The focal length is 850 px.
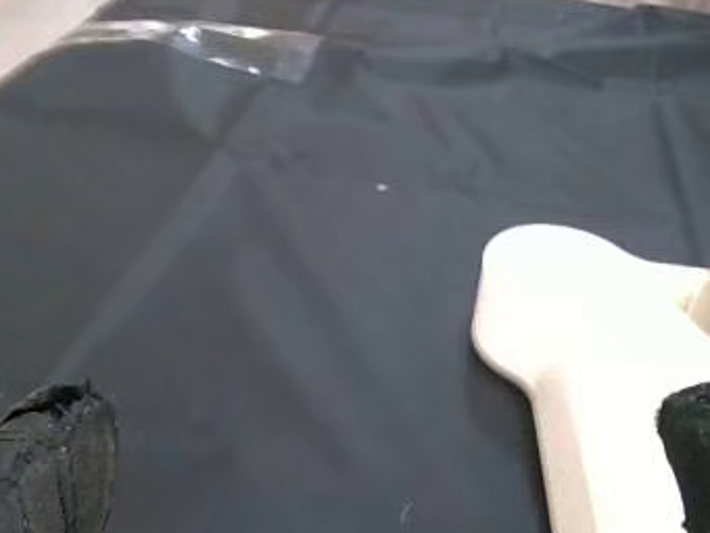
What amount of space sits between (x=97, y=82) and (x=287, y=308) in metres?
0.215

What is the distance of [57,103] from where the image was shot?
423mm

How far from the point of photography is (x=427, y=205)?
0.371 meters

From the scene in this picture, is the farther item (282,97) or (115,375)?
(282,97)

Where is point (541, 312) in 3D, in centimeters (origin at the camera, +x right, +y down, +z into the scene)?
(5.9, 1.5, 27.0)

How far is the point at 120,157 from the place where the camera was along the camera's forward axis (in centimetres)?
38.3

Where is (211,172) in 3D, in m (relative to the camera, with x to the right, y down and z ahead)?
(-0.064, -0.041, 0.378)

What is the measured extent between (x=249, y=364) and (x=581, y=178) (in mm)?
207

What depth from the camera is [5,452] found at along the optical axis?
80mm

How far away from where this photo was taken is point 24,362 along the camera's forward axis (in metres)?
0.265

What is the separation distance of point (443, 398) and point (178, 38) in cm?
32.7

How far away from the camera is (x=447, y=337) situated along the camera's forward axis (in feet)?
0.971

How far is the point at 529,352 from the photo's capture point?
10.59 inches

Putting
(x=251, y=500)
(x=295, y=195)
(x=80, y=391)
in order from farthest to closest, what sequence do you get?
(x=295, y=195) > (x=251, y=500) > (x=80, y=391)

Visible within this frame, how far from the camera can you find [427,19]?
1.918ft

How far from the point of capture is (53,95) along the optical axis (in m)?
0.430

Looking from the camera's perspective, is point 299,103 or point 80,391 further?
point 299,103

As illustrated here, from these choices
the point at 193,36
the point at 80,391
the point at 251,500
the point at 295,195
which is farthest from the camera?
the point at 193,36

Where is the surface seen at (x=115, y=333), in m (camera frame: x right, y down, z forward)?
(-0.081, 0.023, 0.281)

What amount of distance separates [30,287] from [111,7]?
310mm

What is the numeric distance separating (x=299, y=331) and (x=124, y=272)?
0.236ft

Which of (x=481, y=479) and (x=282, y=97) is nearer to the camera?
(x=481, y=479)

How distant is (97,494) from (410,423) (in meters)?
0.174
